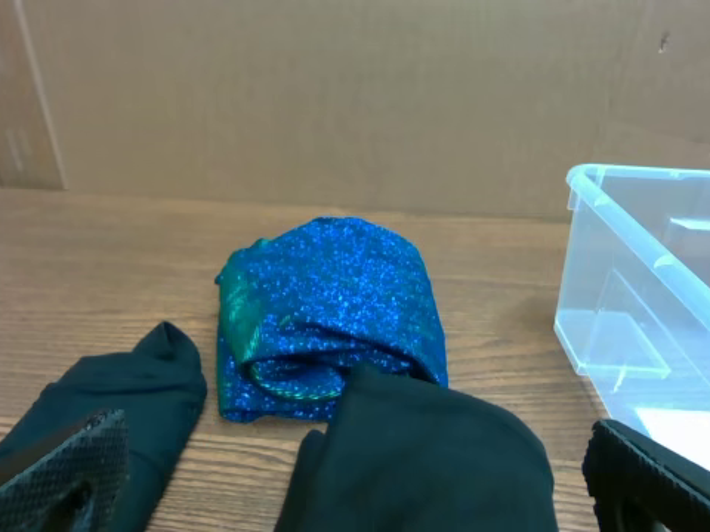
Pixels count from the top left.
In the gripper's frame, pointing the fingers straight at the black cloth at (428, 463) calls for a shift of 3.6 cm right and 11.3 cm down.
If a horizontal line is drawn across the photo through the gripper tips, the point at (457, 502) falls below it.
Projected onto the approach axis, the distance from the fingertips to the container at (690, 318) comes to 12.5 cm.
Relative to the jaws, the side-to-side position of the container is 16.2 cm right.
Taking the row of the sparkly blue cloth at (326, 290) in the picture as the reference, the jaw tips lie below it.
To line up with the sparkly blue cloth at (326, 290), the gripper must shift left.
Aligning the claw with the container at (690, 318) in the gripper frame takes 16.2 cm right and 5.1 cm down.
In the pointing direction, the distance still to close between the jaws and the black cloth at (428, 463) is 9.4 cm.
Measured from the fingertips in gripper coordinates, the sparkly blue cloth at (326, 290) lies 1.9 cm left, 8.2 cm down and 20.9 cm forward.
